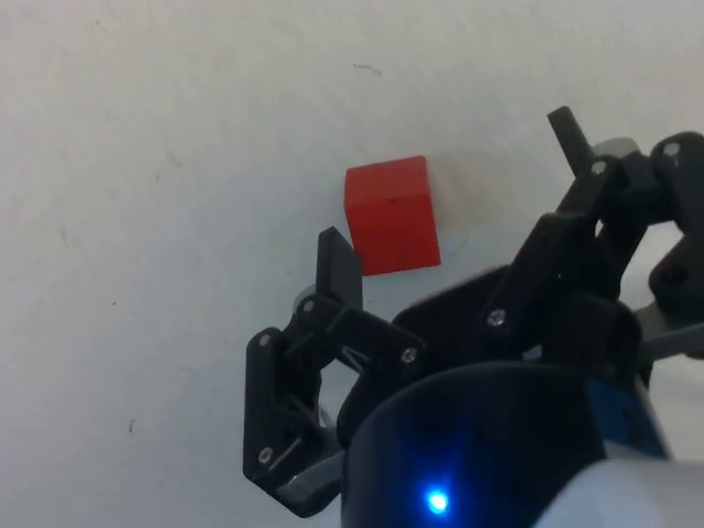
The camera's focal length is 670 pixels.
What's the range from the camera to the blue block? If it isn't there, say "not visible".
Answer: not visible
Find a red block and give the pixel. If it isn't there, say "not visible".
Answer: [389, 213]
